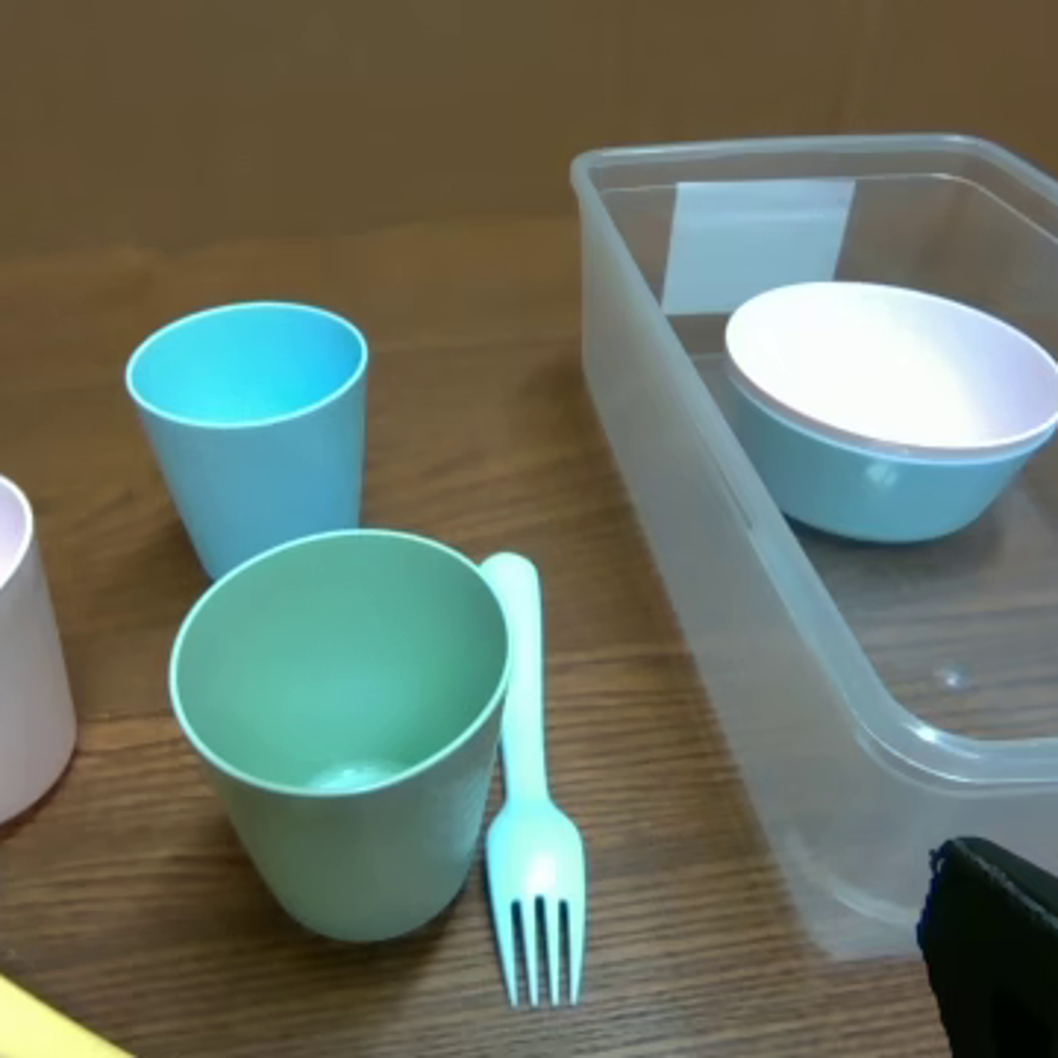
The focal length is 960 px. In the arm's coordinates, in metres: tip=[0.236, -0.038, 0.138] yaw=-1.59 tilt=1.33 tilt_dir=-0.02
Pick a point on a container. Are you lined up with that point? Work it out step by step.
Container: at (994, 686)
Where the gripper would land if lowered straight down: below the picture
Error right in the picture ≈ 0.171 m
Error up in the picture ≈ 0.152 m
Picture right, in the arm's axes = (cos(yaw), sin(yaw)) = (cos(-1.59), sin(-1.59)) = (-0.019, -1.000)
Picture up, in the arm's axes = (-sin(yaw), cos(yaw)) = (1.000, -0.019)
Move = error right * picture right + error up * picture up = 0.171 * (-0.019, -1.000) + 0.152 * (1.000, -0.019) = (0.149, -0.174) m
Goal = tip + move = (0.236, -0.038) + (0.149, -0.174) = (0.385, -0.212) m
Length of the move = sqrt(0.149^2 + (-0.174)^2) = 0.229 m
Lined up (within 0.02 m)? 0.229 >= 0.02, so no
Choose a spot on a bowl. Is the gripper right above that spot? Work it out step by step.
Bowl: at (894, 401)
Where the gripper would land if lowered straight down: below the picture
Error right in the picture ≈ 0.173 m
Error up in the picture ≈ 0.276 m
Picture right, in the arm's axes = (cos(yaw), sin(yaw)) = (cos(-1.59), sin(-1.59)) = (-0.019, -1.000)
Picture up, in the arm's axes = (-sin(yaw), cos(yaw)) = (1.000, -0.019)
Move = error right * picture right + error up * picture up = 0.173 * (-0.019, -1.000) + 0.276 * (1.000, -0.019) = (0.273, -0.178) m
Goal = tip + move = (0.236, -0.038) + (0.273, -0.178) = (0.509, -0.216) m
Length of the move = sqrt(0.273^2 + (-0.178)^2) = 0.326 m
Lined up (within 0.02 m)? 0.326 >= 0.02, so no
